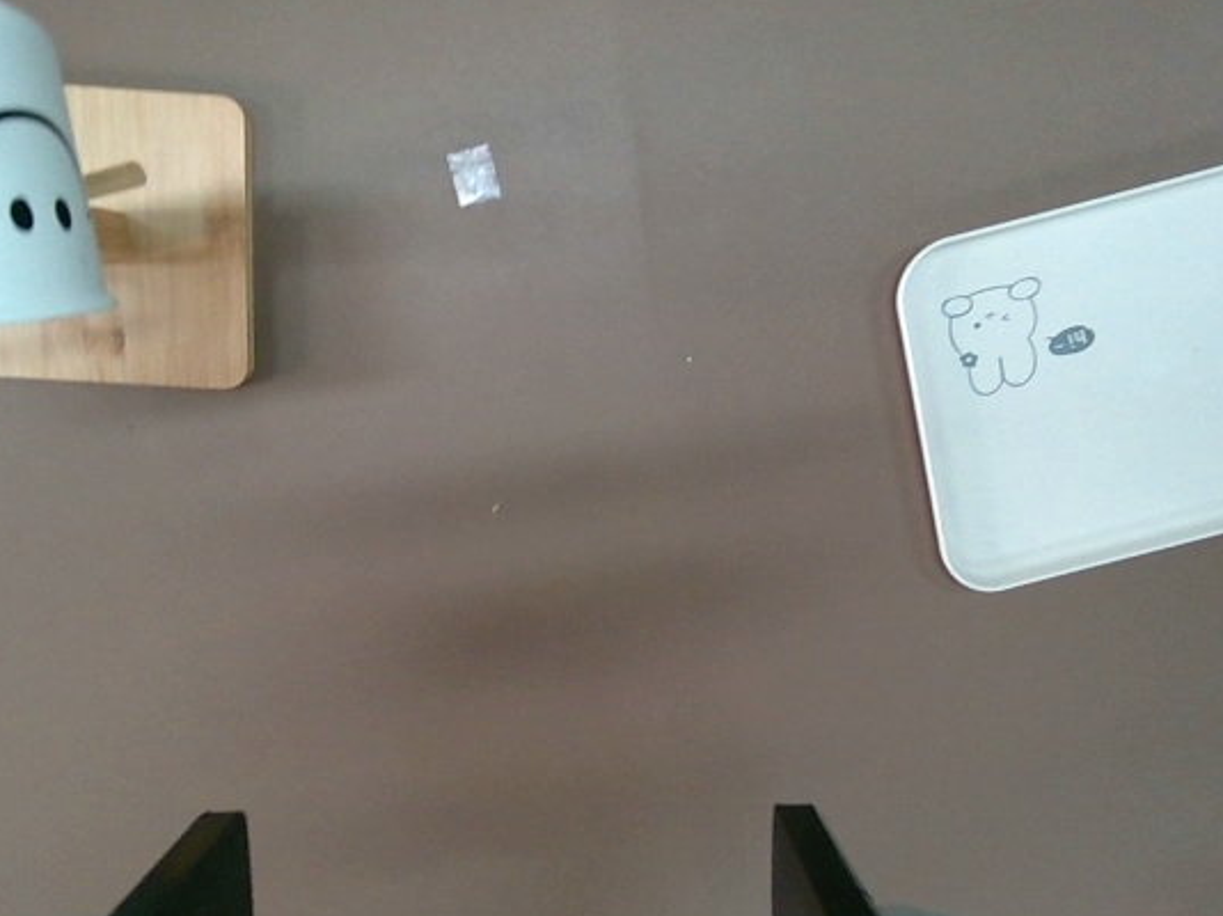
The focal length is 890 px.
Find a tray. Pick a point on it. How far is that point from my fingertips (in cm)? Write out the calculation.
Where the fingertips would meet: at (517, 828), depth ≈ 16.4 cm
Tray: at (1102, 346), depth ≈ 52.7 cm
Forward = object depth − fingertip depth = 52.7 − 16.4 = 36.3 cm
Right of the fingertips ≈ 32.8 cm
Down from the fingertips ≈ -15.0 cm
Distance = √(forward² + right² + down²) = √(36.3² + 32.8² + (-15.0)²) = 51.2 cm
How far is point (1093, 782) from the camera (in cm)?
58.8
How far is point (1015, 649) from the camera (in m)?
0.57
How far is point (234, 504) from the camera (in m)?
0.53
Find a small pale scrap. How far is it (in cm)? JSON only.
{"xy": [477, 184], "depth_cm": 49.9}
